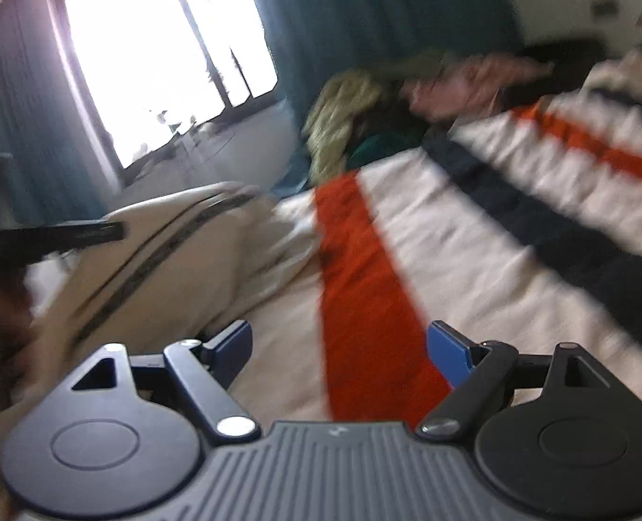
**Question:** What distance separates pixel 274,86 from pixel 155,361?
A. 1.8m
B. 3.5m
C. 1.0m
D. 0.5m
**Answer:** A.

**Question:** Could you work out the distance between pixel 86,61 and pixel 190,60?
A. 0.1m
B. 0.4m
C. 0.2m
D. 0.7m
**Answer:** D.

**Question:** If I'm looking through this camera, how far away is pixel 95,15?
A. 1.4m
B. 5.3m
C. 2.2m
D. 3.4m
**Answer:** A.

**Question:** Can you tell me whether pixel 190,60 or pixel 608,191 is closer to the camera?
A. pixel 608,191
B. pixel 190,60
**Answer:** A.

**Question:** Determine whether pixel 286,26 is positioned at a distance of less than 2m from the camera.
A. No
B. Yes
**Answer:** B.

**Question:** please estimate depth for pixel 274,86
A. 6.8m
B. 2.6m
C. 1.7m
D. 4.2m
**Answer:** C.

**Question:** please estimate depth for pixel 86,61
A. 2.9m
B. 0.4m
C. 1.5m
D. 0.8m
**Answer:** C.

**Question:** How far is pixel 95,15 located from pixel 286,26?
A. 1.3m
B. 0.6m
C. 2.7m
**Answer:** A.

